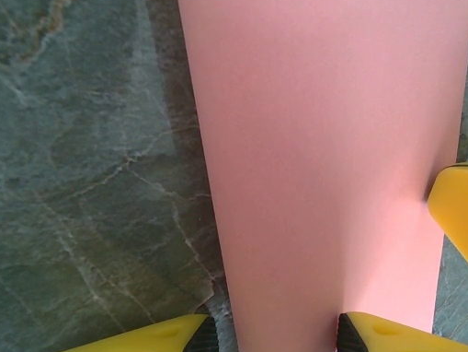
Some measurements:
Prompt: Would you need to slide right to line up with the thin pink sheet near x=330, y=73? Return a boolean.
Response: True

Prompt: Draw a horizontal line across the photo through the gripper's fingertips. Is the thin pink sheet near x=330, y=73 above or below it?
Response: Above.

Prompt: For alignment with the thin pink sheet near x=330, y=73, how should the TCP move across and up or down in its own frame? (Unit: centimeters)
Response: Right by 1.2 centimeters, then up by 6.1 centimeters.

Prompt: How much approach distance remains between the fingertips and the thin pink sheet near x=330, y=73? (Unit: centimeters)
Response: 1.6 centimeters.

